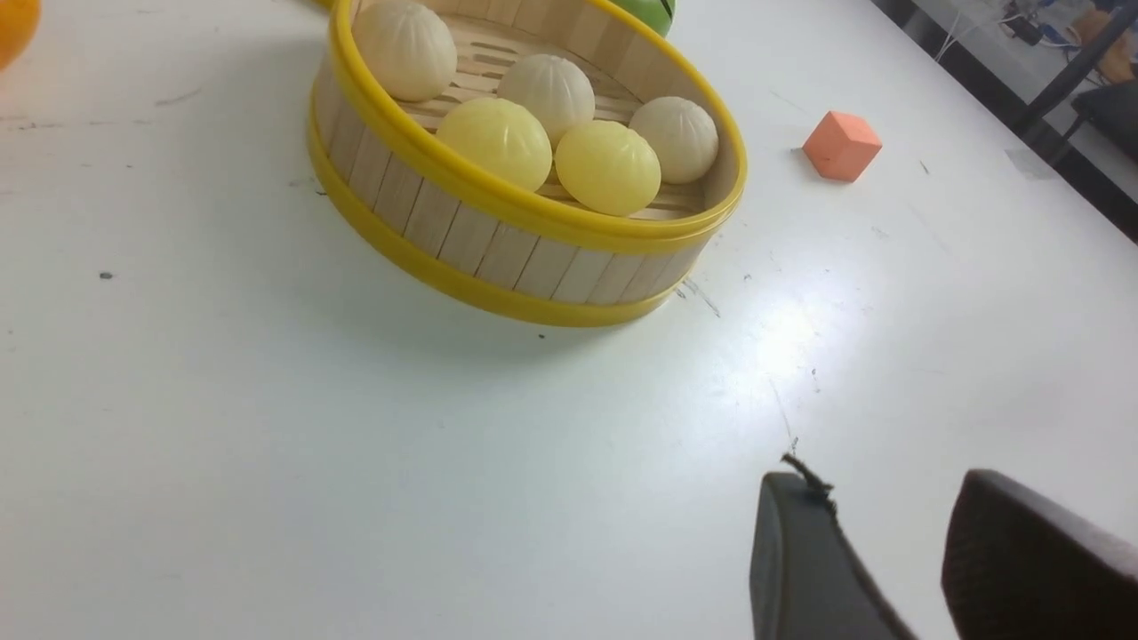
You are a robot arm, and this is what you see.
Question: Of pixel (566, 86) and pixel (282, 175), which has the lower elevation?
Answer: pixel (282, 175)

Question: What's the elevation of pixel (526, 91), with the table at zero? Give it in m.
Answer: 0.056 metres

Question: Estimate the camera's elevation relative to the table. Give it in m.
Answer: 0.263 metres

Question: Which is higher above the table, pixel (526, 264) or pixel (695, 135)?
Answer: pixel (695, 135)

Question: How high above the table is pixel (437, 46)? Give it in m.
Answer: 0.058 metres

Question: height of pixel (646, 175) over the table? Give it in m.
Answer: 0.055 metres

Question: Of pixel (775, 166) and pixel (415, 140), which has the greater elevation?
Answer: pixel (415, 140)

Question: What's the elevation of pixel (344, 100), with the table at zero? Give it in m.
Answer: 0.049 metres

